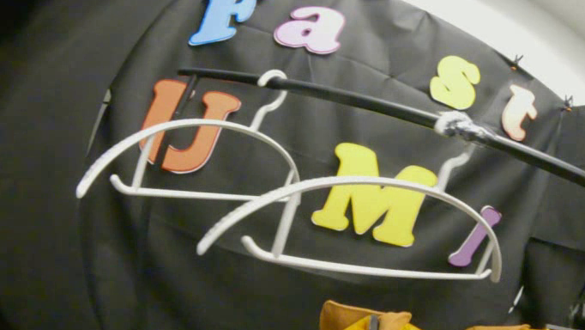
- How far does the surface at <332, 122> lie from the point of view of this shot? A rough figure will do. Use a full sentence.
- In this image, the depth of the surface at <332, 122> is roughly 77 centimeters.
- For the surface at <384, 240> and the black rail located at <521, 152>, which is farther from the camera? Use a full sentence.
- Of the surface at <384, 240> and the black rail located at <521, 152>, the more remote from the camera is the surface at <384, 240>.
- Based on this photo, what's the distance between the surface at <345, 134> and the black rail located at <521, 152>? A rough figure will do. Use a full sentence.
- Taking depth into account, the surface at <345, 134> and the black rail located at <521, 152> are 59 centimeters apart.
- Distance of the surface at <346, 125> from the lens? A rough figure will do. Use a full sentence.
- Looking through the camera, the surface at <346, 125> is about 77 centimeters away.
